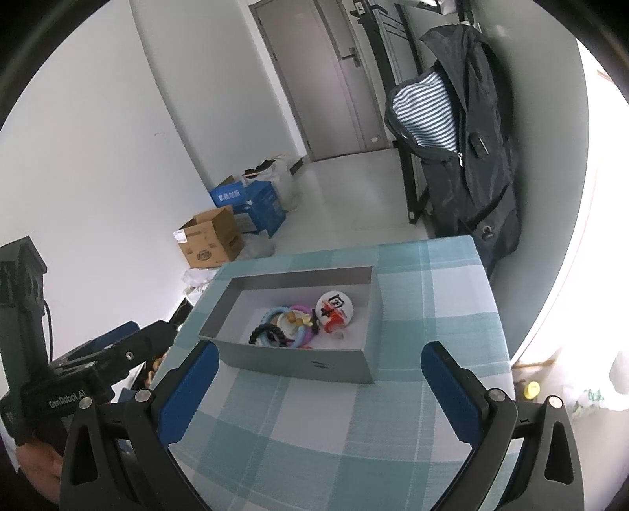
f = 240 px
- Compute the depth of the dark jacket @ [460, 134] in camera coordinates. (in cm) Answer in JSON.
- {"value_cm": 27.8}
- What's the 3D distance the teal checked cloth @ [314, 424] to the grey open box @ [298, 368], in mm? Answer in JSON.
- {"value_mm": 56}
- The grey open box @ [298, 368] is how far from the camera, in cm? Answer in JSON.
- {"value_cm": 21.1}
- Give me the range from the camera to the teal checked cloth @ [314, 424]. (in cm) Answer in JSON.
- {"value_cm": 18.7}
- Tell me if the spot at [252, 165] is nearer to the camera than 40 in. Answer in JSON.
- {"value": false}
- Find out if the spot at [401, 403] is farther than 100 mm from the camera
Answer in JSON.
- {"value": true}
